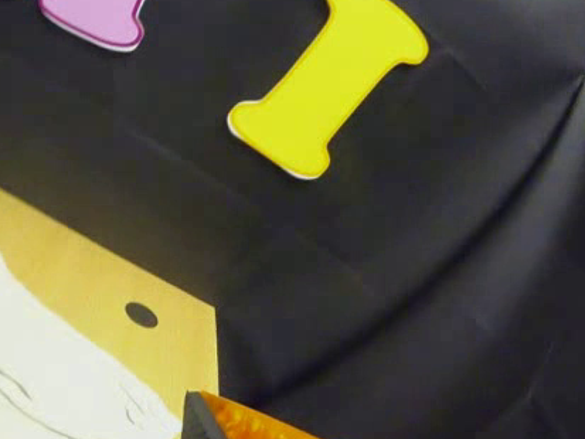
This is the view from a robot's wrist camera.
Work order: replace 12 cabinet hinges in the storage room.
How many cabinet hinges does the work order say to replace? 12 hinges
Looking at this photo, what's the depth of the point at (12, 385)? In cm, please. Leave out the unit. 33.9
Taking depth into account, what's the distance between the point at (187, 309) and the point at (412, 323)? In cm, please. Leave out the unit. 37.1
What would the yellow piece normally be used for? It would normally be used for teaching the alphabet or spelling out words.
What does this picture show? It shows a yellow piece shaped like a capital I and part of a pinkish-purple piece lying on a creased black sheet, next to a light wooden surface.
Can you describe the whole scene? A wrinkled black sheet fills most of the view, with a yellow letter-like piece near the top and a pinkish-purple piece cut off at the upper left edge. At the lower left is a light wooden surface with a dark round spot, partly covered by something white with dark lines on it. Something bright orange pokes in at the bottom edge.
Find the real distance, not the image one, between the point at (217, 138) and the point at (12, 385). In cm, please. Leave out the unit. 43.1
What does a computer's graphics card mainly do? It produces the images that are shown on the screen.
